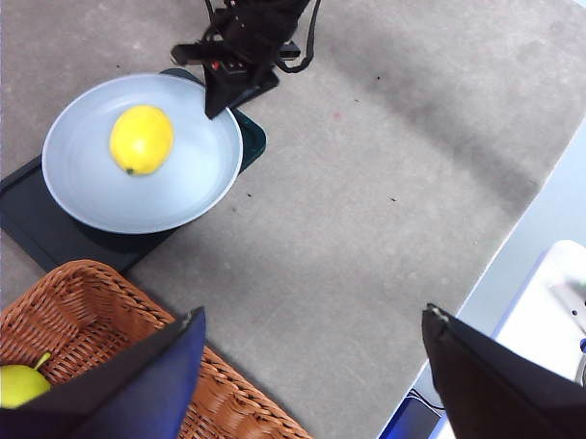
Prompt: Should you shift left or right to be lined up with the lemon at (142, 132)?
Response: Left

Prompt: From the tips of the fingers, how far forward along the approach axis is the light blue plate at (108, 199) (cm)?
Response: 32.6 cm

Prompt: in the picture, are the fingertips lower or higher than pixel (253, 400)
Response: Higher

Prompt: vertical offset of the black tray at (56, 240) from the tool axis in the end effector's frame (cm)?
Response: Down 9.0 cm

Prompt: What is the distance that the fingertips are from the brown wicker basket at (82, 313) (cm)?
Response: 33.7 cm

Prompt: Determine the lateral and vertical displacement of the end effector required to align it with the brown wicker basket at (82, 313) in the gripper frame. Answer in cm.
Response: Left 20.9 cm / down 13.5 cm

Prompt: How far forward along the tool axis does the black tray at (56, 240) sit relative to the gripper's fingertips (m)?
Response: 0.293 m

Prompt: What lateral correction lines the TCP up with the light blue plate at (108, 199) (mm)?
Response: Left 216 mm

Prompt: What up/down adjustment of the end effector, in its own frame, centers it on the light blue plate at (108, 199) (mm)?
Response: Down 58 mm

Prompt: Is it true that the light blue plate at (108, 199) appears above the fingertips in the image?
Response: Yes

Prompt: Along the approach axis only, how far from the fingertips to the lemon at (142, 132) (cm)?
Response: 33.0 cm

